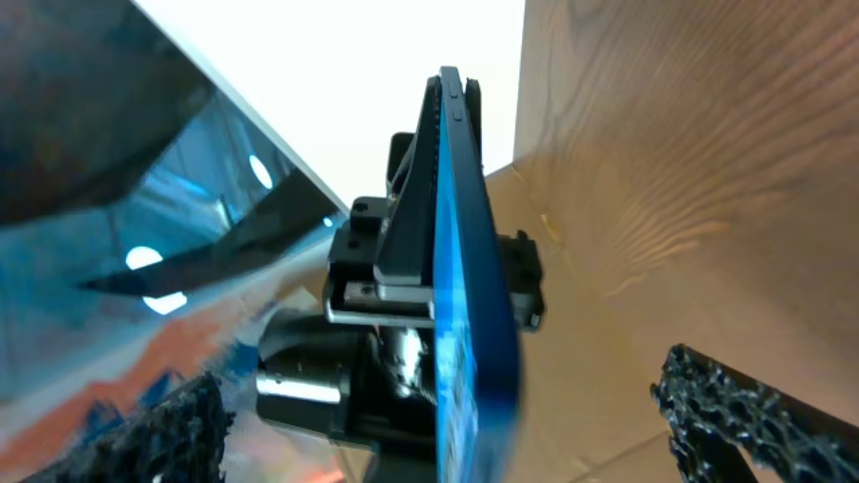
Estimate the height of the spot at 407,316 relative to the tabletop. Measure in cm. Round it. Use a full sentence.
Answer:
The spot at 407,316 is 26 centimeters above the tabletop.
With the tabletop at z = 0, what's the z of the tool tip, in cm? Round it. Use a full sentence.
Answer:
To bring its tips level with the tabletop, the hand must descend 26 centimeters.
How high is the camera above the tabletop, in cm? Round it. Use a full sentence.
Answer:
The camera is 24 centimeters above the tabletop.
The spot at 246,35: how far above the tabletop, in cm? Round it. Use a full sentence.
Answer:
Relative to the tabletop, the height of the spot at 246,35 is 31 centimeters.
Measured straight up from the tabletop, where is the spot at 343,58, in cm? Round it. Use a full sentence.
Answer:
The spot at 343,58 is 23 centimeters above the tabletop.
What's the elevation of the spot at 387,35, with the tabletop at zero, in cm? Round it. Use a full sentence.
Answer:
Measured up from the tabletop, the spot at 387,35 is at 18 centimeters.
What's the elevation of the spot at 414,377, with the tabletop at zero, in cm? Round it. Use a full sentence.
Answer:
Measured up from the tabletop, the spot at 414,377 is at 28 centimeters.
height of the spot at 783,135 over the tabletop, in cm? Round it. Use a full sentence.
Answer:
Measured up from the tabletop, the spot at 783,135 is at 0 centimeters.
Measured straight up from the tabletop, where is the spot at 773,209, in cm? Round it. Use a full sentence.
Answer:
Relative to the tabletop, the height of the spot at 773,209 is 0 centimeters.
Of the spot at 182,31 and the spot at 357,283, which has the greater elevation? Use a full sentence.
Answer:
The one that's higher is the spot at 182,31.
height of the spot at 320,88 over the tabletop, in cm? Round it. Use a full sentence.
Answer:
The spot at 320,88 is 27 centimeters above the tabletop.
